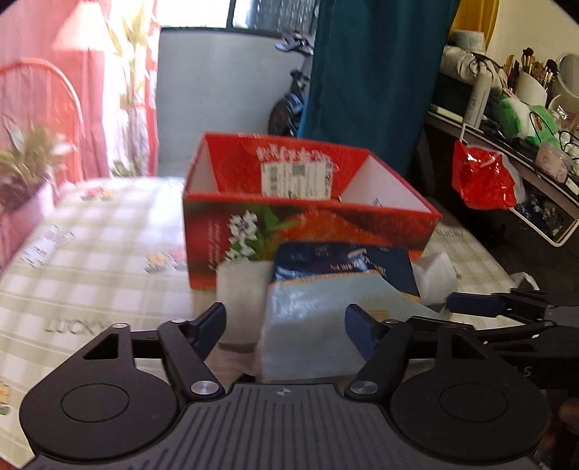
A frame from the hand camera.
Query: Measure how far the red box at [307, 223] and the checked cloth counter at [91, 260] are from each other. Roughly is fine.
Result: approx. 30 centimetres
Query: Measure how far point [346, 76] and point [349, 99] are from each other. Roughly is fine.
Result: approx. 5 centimetres
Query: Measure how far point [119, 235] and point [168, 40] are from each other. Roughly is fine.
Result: approx. 176 centimetres
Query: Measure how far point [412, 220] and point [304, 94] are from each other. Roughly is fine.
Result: approx. 152 centimetres
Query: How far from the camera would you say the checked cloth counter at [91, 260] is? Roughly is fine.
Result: approx. 31 centimetres
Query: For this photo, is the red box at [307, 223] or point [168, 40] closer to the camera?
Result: the red box at [307, 223]
